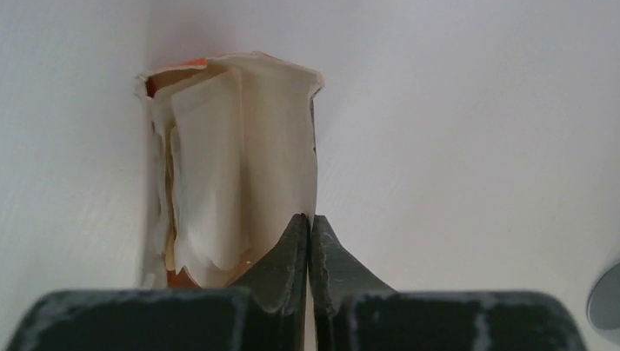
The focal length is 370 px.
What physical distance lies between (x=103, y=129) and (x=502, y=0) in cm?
27.3

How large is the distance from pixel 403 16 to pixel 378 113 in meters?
0.064

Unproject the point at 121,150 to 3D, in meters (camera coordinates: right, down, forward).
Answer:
(-0.115, -0.015, 0.227)

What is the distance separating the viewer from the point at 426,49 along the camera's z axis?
0.825ft

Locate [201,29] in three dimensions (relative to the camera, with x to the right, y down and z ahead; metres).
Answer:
(-0.063, -0.085, 0.218)

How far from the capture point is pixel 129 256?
0.809 ft

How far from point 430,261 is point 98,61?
10.69 inches

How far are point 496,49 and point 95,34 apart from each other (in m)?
0.259

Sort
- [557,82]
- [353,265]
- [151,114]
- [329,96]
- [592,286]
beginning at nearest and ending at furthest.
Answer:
[353,265], [151,114], [329,96], [557,82], [592,286]

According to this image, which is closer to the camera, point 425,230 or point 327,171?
point 327,171

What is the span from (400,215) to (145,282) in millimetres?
188

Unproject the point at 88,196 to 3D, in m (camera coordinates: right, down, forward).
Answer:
(-0.137, 0.013, 0.231)

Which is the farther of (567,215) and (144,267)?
(567,215)

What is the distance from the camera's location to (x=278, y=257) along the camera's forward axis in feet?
0.324

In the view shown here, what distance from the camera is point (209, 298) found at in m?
0.034

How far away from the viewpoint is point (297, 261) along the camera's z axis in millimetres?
97

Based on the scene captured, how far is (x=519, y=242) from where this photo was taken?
31.8cm

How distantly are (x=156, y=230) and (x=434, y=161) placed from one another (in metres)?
0.202

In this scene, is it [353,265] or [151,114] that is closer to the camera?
[353,265]

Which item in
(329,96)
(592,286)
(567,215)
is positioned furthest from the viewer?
(592,286)

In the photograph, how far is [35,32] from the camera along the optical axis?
20.1 cm

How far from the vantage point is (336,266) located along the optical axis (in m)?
0.091

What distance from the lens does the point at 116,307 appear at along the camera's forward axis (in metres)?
0.033
